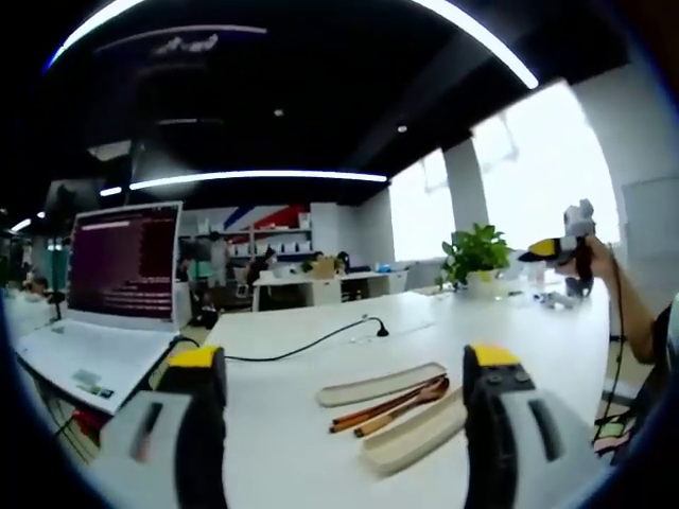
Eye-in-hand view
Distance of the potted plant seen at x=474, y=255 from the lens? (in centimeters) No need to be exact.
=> About 95 cm from the camera.
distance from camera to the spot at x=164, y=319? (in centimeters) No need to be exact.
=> That's 27 cm.
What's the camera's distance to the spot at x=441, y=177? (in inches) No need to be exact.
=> Roughly 124 in.
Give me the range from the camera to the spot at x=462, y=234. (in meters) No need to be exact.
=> Estimated at 0.99 m.
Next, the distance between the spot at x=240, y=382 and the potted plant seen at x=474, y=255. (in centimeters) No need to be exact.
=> Around 106 cm, point to point.
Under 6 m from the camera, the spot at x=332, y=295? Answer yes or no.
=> yes
